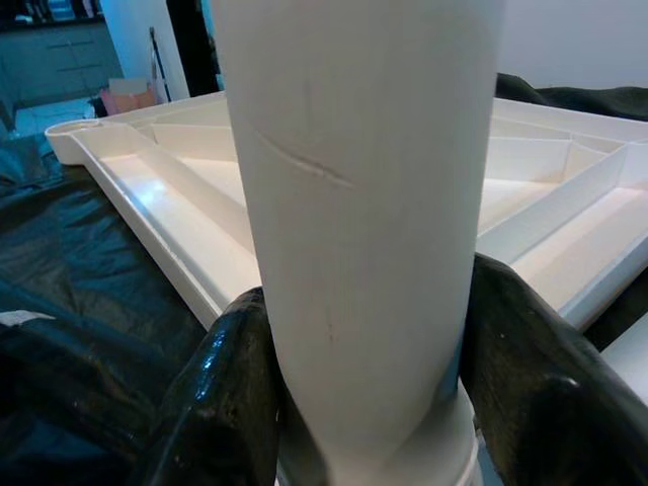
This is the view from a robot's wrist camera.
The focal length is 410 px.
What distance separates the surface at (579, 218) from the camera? 7.8 in
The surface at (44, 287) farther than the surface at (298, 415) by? 7.3 in
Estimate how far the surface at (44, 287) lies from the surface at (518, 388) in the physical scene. 11.2 in
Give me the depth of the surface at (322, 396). 2.7 in
